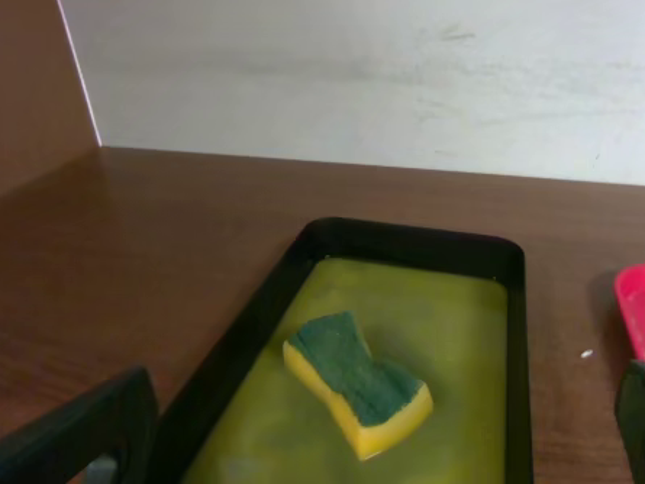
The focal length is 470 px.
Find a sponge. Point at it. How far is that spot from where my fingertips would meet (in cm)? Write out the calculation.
Where the fingertips would meet: at (385, 390), depth ≈ 9.5 cm
Sponge: at (377, 399), depth ≈ 27.0 cm
Forward = object depth − fingertip depth = 27.0 − 9.5 = 17.5 cm
Right of the fingertips ≈ -0.6 cm
Down from the fingertips ≈ 6.7 cm
Distance = √(forward² + right² + down²) = √(17.5² + (-0.6)² + 6.7²) = 18.7 cm
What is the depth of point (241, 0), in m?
0.562
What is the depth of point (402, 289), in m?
0.398
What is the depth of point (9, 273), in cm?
42.0
